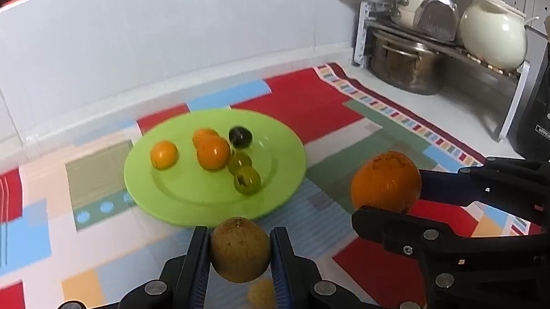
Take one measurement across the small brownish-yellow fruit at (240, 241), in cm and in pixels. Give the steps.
True size ≈ 2.6 cm
Edge pixels: (240, 217), (240, 283)
Size in the image = 283 - 217 = 66 px
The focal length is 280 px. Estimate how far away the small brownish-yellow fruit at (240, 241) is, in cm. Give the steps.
Distance from the camera = focal length * true size / size in the image = 280 * 2.6 / 66 = 11.0 cm
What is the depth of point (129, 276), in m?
0.232
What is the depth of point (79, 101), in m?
0.369
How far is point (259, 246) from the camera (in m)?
0.105
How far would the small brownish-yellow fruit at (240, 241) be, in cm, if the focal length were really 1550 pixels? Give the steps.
Distance from the camera = focal length * true size / size in the image = 1550 * 2.6 / 66 = 61.1 cm
